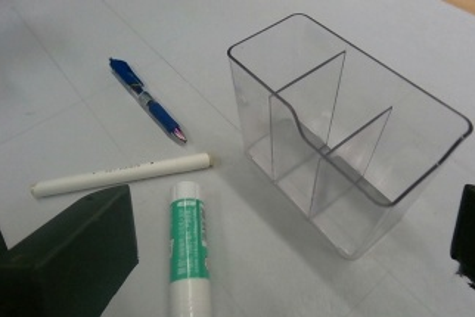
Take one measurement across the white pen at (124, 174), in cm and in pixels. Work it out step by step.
Physical span ≈ 14.6 cm
Edges: (31, 191), (212, 159)
Span in the image = √((212 - 31)² + (191 - 159)²) = 184 px
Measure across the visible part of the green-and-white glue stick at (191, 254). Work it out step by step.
Physical span ≈ 2.3 cm
Edges: (171, 254), (207, 254)
Span in the image = 207 - 171 = 36 px
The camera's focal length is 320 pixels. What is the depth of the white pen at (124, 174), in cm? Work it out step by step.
Distance = focal length · physical span / span in the image = 320 · 14.6 / 184 = 25.4 cm
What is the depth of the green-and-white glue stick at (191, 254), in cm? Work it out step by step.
Distance = focal length · physical span / span in the image = 320 · 2.3 / 36 = 20.4 cm
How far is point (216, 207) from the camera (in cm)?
25.0
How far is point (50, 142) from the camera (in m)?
0.291
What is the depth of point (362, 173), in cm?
25.0
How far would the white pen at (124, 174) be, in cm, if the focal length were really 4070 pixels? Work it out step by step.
Distance = focal length · physical span / span in the image = 4070 · 14.6 / 184 = 322.9 cm
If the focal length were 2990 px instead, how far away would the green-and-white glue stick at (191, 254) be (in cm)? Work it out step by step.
Distance = focal length · physical span / span in the image = 2990 · 2.3 / 36 = 191.0 cm
